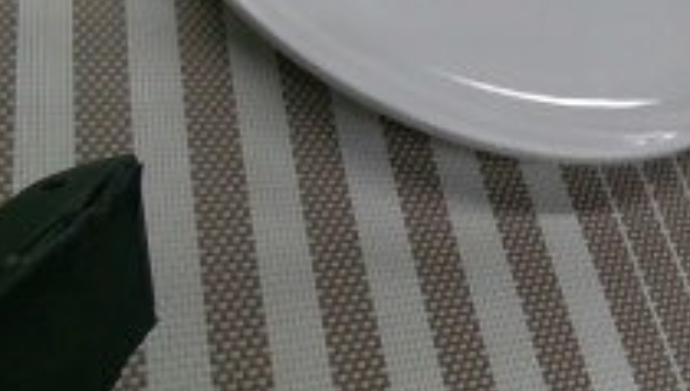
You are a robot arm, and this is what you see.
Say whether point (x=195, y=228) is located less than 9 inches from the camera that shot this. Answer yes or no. yes
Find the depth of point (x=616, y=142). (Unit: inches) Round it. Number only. 7
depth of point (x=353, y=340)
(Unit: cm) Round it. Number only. 15
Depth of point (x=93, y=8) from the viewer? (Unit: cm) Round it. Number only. 17
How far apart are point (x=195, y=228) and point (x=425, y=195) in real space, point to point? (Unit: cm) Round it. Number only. 5
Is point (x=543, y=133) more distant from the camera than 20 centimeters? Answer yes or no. no
